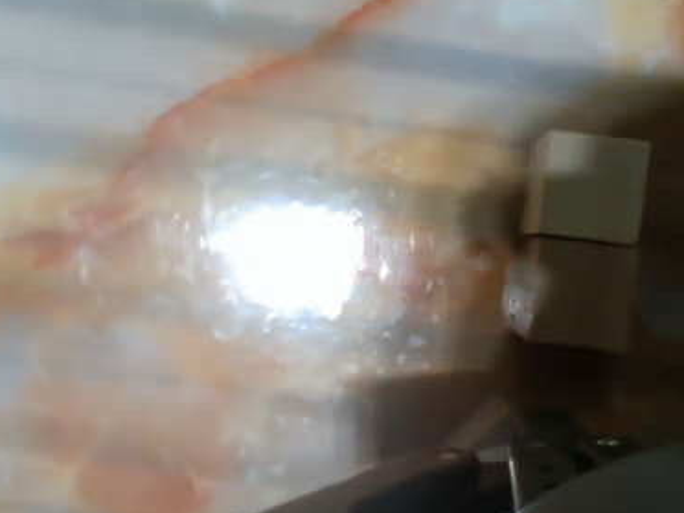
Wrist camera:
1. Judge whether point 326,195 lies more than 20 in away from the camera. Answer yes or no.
no
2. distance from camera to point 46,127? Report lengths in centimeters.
27.0 cm
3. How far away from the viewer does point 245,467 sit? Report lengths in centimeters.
26.7 cm
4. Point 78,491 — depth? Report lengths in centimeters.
27.0 cm
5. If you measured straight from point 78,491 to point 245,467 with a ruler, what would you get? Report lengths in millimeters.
52 mm
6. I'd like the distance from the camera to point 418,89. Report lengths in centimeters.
26.4 cm
